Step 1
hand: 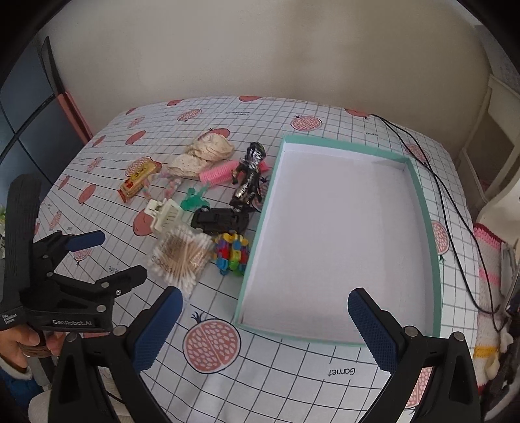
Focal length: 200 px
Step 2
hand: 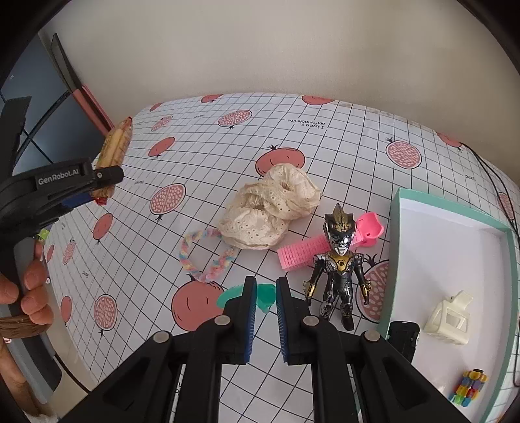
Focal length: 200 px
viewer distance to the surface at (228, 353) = 6 cm
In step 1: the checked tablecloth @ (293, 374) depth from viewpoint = 17 cm
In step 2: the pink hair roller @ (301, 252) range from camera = 18 cm
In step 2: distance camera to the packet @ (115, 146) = 15 cm
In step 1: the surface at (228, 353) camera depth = 19 cm
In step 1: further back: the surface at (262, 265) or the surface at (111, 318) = The surface at (262, 265)
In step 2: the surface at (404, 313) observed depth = 15 cm
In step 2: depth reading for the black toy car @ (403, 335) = 12 cm
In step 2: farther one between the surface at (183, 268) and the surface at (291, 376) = The surface at (183, 268)
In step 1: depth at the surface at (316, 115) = 40 cm
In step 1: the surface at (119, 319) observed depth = 21 cm
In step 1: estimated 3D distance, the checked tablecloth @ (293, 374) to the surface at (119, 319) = 24 cm
